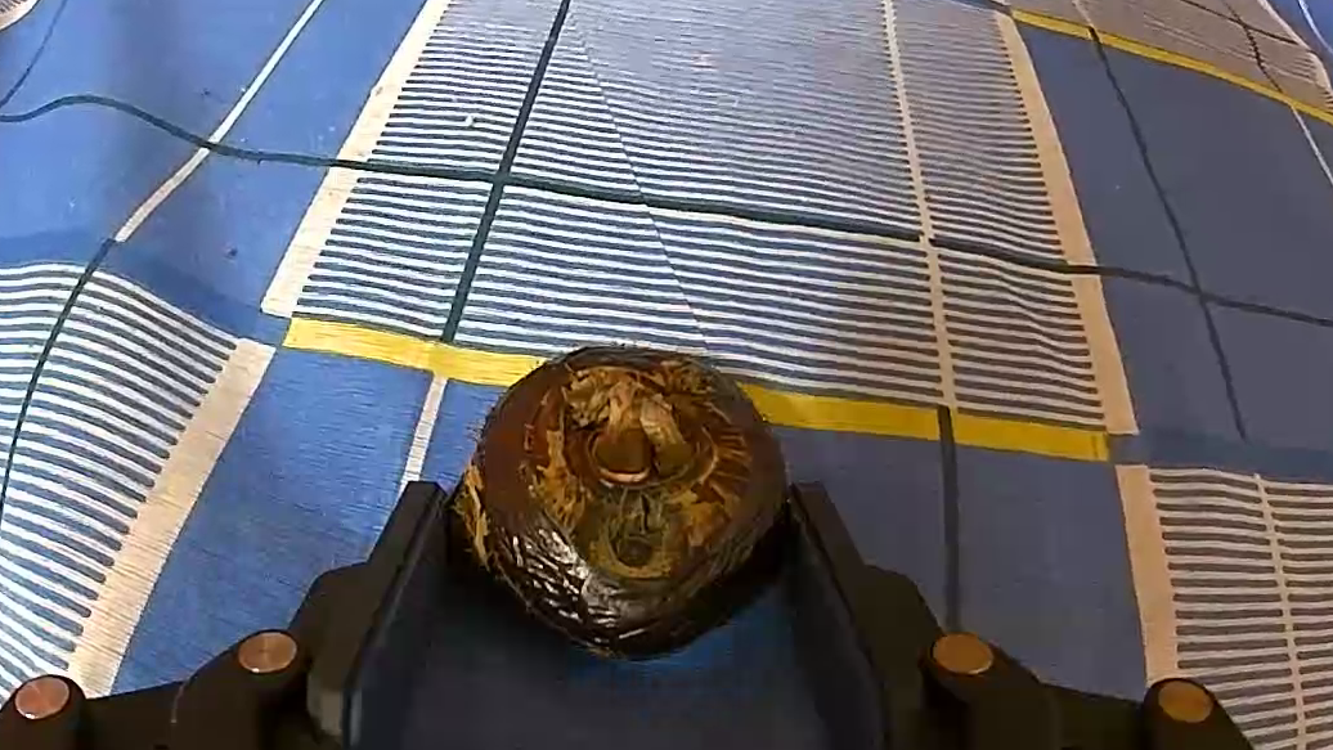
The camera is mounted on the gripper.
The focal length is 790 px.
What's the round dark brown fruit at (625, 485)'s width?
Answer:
Just about 4.4 centimetres.
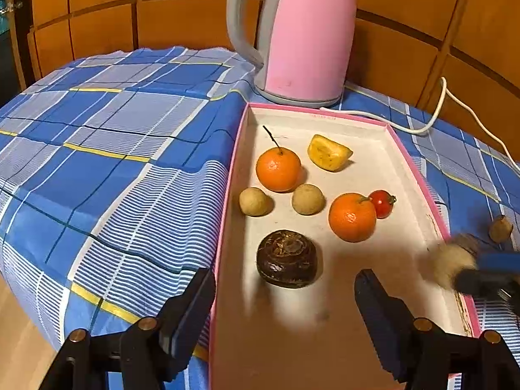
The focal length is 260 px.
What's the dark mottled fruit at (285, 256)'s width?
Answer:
Just about 4.1 centimetres.
